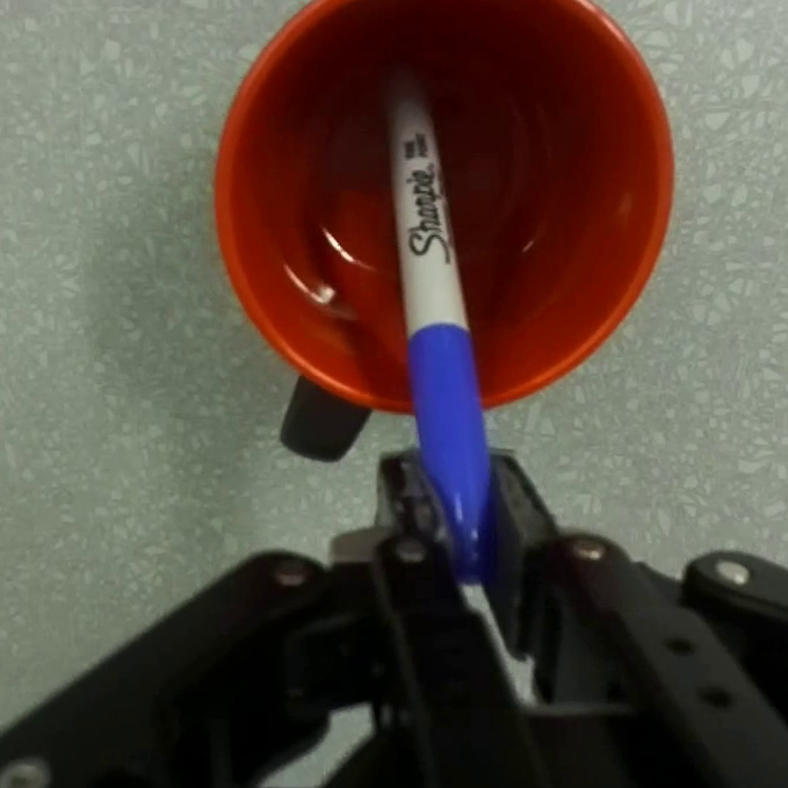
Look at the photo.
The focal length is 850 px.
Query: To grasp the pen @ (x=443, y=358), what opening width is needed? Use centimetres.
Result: Around 1.2 centimetres across.
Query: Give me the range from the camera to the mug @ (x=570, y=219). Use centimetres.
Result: Around 19.8 centimetres.
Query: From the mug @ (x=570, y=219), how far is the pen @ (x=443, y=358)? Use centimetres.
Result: They're about 5.3 centimetres apart.
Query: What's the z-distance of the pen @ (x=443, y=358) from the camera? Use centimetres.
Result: Depth: 17.3 centimetres.
